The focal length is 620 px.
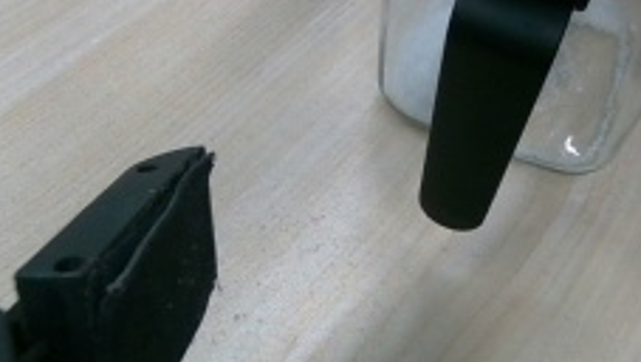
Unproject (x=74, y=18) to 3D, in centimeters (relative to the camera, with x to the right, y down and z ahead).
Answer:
(-7.8, -5.3, 20.3)

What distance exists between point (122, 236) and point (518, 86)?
0.065 metres

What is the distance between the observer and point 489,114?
0.107 meters

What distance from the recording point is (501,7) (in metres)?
0.094

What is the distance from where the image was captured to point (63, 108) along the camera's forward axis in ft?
0.603

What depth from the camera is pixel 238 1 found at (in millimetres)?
206

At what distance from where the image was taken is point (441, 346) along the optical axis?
14.5cm

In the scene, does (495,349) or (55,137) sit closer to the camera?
(495,349)

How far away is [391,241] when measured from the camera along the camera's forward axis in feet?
0.524

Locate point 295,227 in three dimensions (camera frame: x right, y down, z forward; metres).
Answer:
(-0.006, 0.012, 0.163)

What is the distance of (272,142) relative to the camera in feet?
0.578

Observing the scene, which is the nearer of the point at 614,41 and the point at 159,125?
the point at 614,41

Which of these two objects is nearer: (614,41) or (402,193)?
(614,41)

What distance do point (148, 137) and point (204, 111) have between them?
0.017 meters

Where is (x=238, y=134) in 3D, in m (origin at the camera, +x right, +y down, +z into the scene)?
(-0.023, -0.014, 0.178)

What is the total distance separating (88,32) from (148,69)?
0.085 ft

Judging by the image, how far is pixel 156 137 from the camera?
0.178 meters

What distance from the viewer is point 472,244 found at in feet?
0.519

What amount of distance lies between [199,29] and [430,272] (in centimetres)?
10.8

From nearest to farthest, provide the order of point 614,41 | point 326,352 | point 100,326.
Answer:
point 100,326 → point 614,41 → point 326,352

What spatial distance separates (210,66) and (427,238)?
0.086 metres

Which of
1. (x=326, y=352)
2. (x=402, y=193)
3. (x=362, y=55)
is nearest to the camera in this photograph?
(x=326, y=352)

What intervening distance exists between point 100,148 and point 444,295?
0.102 meters
